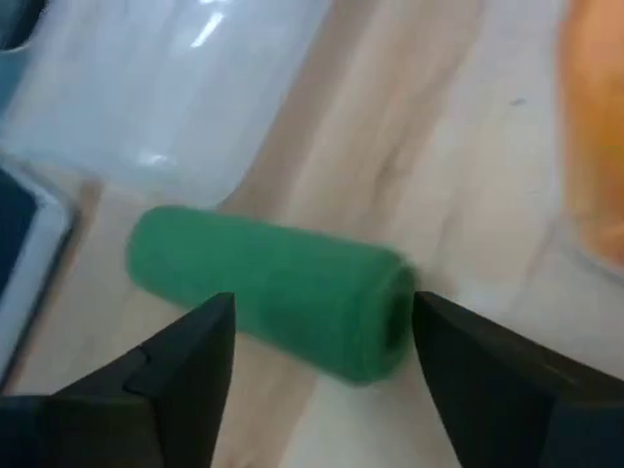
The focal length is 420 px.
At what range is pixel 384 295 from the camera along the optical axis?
11.4 centimetres

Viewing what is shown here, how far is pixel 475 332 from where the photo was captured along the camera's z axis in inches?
3.24

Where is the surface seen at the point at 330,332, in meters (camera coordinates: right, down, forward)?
(0.005, 0.026, 0.112)

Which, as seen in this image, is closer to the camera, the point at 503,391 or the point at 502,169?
the point at 503,391

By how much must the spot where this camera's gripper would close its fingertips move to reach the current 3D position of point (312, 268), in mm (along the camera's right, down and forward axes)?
(-5, -10, 10)

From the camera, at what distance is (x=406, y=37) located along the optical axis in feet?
0.539

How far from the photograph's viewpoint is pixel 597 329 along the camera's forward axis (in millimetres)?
109

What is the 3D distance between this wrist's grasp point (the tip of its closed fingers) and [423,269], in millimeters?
42

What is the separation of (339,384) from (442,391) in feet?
0.182

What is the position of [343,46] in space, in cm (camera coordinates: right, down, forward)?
(1.3, -8.0, 18.0)

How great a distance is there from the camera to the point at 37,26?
38.4 centimetres

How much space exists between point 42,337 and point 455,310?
250 mm

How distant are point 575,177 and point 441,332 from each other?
65mm

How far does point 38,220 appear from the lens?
9.39 inches

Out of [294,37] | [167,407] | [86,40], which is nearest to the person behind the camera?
[167,407]

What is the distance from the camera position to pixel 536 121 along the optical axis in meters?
0.131

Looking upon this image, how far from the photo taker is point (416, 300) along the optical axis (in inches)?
4.21

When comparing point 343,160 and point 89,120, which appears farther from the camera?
point 89,120

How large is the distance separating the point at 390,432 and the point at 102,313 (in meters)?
0.165

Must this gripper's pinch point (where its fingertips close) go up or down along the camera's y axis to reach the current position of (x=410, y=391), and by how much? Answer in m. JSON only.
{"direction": "down", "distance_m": 0.028}

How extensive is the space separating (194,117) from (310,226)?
103 mm

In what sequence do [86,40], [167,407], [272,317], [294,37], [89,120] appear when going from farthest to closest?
[86,40] > [89,120] > [294,37] > [272,317] > [167,407]

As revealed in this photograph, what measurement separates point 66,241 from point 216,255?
17.2 cm

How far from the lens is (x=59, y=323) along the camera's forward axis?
0.783 ft

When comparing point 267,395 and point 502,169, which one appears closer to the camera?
point 502,169

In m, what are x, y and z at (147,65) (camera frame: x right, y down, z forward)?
(-0.104, -0.107, 0.261)

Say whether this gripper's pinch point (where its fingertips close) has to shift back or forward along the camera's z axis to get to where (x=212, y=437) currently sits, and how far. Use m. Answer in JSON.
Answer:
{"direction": "back", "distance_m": 0.025}
